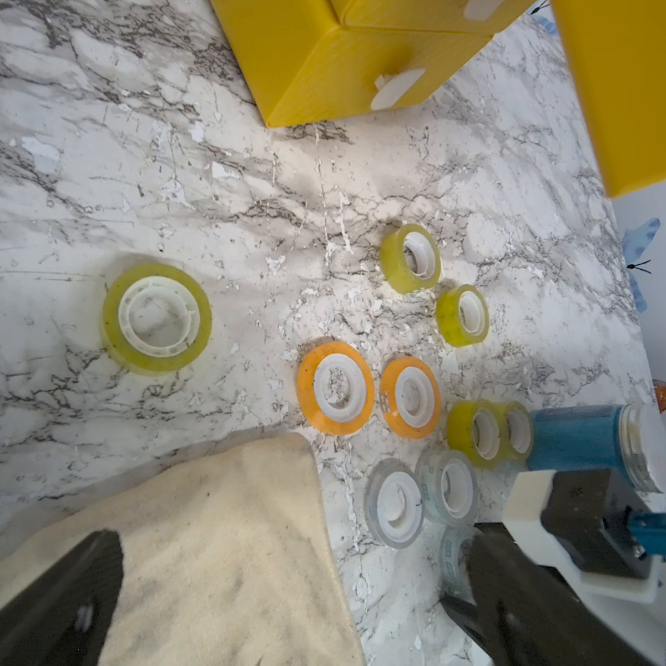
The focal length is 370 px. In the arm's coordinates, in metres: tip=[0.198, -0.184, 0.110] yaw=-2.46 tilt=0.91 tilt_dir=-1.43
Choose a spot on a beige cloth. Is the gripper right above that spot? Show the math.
Beige cloth: pixel (218, 547)
Going straight down, the gripper lands at: (186, 509)
Offset right in the picture ≈ 0.018 m
Offset up in the picture ≈ -0.018 m
Picture right, in the arm's axes = (cos(yaw), sin(yaw)) = (cos(-2.46), sin(-2.46)) = (-0.777, -0.630)
Picture up, in the arm's axes = (-sin(yaw), cos(yaw)) = (0.630, -0.777)
Move = offset right × picture right + offset up × picture up = 0.018 × (-0.777, -0.630) + (-0.018) × (0.630, -0.777) = (-0.025, 0.003) m
Target = tip + move = (0.198, -0.184) + (-0.025, 0.003) = (0.173, -0.181) m
Length of the move = √((-0.025)² + 0.003²) = 0.025 m
Lined up (within 0.02 m)? 0.025 ≥ 0.02, so no
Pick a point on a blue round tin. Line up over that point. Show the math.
Blue round tin: pixel (581, 432)
Going straight down, the gripper lands at: (186, 509)
Offset right in the picture ≈ 0.306 m
Offset up in the picture ≈ 0.035 m
Picture right, in the arm's axes = (cos(yaw), sin(yaw)) = (cos(-2.46), sin(-2.46)) = (-0.777, -0.630)
Picture up, in the arm's axes = (-sin(yaw), cos(yaw)) = (0.630, -0.777)
Move = offset right × picture right + offset up × picture up = 0.306 × (-0.777, -0.630) + 0.035 × (0.630, -0.777) = (-0.216, -0.220) m
Target = tip + move = (0.198, -0.184) + (-0.216, -0.220) = (-0.018, -0.404) m
Length of the move = √((-0.216)² + (-0.220)²) = 0.308 m
Lined up to begin with (within 0.02 m)? 0.308 ≥ 0.02, so no
